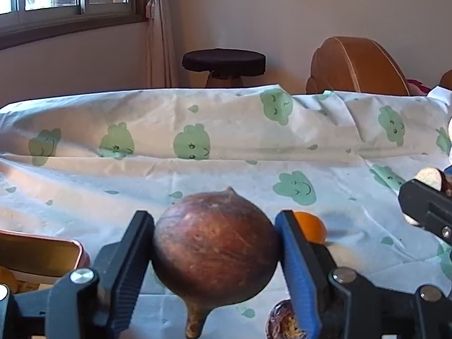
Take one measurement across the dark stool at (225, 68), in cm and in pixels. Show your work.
True span ≈ 56.0 cm
Edges: (184, 68), (265, 68)
Apparent span = 265 − 184 = 81 px
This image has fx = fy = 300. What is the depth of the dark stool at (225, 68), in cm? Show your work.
Depth = focal length × true span ÷ apparent span = 300 × 56.0 ÷ 81 = 207.4 cm
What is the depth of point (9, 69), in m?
1.064
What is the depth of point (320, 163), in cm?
35.0
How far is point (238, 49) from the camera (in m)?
2.435
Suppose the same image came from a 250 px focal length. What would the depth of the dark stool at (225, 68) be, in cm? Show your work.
Depth = focal length × true span ÷ apparent span = 250 × 56.0 ÷ 81 = 172.8 cm
